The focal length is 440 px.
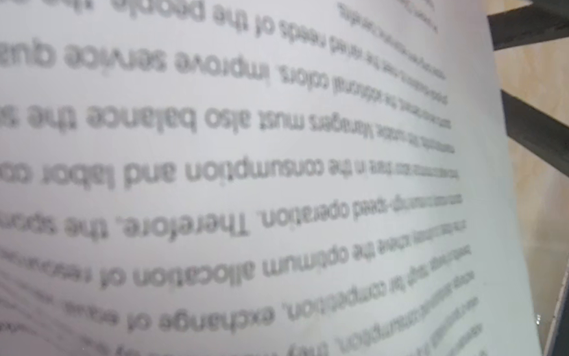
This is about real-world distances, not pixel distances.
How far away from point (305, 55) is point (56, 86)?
35 mm

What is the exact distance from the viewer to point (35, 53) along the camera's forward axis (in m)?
0.05

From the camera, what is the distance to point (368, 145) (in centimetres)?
7.9

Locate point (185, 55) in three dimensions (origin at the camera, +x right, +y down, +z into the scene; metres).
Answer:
(-0.013, -0.015, 0.058)

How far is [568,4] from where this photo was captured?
0.260 ft

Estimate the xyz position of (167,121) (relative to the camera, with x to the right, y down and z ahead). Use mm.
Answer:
(-16, -7, 58)

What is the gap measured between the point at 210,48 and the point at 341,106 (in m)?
0.03

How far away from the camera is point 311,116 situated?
2.75 inches

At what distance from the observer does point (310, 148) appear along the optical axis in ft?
0.23

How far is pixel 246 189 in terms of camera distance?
64 millimetres

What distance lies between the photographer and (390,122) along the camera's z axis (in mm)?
85

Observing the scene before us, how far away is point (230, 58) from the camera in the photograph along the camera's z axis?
6.1 centimetres

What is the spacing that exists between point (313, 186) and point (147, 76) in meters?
0.03

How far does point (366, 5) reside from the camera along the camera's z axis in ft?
0.27

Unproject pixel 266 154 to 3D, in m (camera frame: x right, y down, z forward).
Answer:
(-0.003, -0.003, 0.065)
